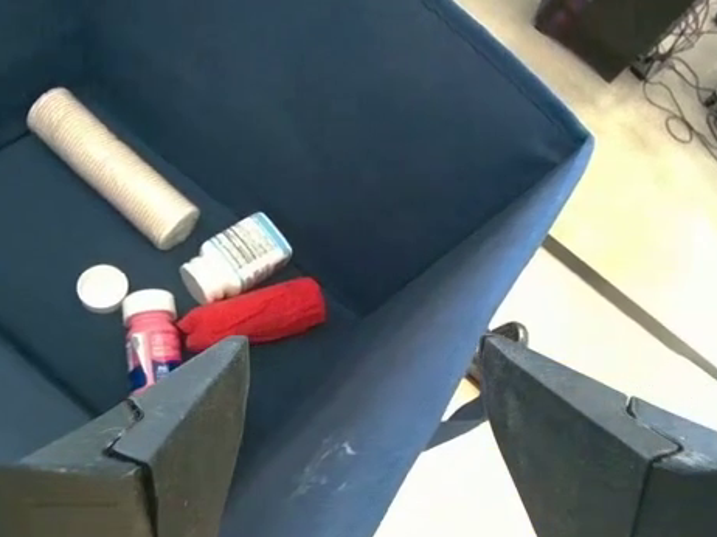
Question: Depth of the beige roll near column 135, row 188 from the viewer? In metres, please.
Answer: 0.402 m.

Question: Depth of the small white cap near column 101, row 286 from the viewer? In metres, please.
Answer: 0.385 m.

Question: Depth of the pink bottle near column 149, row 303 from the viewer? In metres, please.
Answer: 0.370 m.

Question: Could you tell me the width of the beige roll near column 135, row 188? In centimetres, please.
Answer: 4.2 cm.

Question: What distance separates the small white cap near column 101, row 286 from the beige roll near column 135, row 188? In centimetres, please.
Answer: 8.2 cm.

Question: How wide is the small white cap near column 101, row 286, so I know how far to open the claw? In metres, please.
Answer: 0.037 m.

